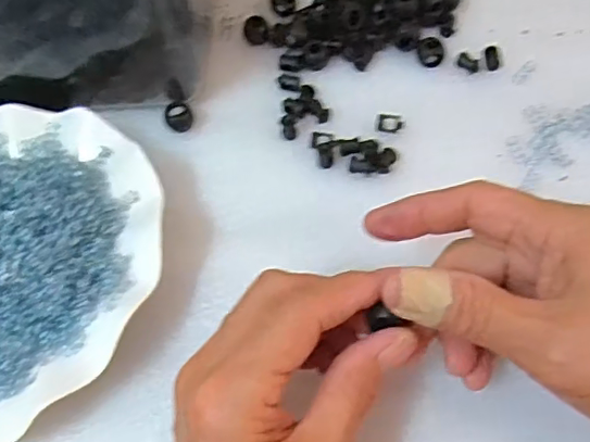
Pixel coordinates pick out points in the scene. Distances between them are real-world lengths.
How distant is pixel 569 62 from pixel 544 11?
0.155ft

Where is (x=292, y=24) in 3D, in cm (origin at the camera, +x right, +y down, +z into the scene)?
(-0.1, -12.2, 38.5)

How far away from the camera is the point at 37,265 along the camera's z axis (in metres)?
0.275

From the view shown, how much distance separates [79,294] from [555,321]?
0.201 metres

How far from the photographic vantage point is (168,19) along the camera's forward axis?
12.21 inches

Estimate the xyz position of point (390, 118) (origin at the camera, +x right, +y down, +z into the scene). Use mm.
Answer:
(54, -57, 345)

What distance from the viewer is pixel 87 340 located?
277 millimetres

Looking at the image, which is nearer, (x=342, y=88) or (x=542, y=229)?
(x=542, y=229)

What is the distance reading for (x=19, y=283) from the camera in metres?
0.276

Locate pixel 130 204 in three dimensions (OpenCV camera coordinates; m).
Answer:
(-0.084, -0.008, 0.312)

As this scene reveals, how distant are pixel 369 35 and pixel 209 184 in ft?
0.451

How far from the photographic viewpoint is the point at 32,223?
0.282 meters

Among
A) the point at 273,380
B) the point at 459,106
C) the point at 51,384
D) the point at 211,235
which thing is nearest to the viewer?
the point at 273,380

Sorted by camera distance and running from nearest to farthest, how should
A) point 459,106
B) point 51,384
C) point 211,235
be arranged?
point 51,384
point 211,235
point 459,106

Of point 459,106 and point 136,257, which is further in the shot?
point 459,106

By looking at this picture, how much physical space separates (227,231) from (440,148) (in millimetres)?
126

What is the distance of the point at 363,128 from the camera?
34.7cm

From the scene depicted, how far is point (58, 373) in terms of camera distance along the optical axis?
27.0 cm

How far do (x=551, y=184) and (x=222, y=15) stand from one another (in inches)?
8.99

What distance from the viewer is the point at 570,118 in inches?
13.43

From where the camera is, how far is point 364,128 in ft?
1.138

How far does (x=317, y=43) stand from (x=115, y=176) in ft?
0.482

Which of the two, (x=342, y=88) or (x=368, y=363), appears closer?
(x=368, y=363)
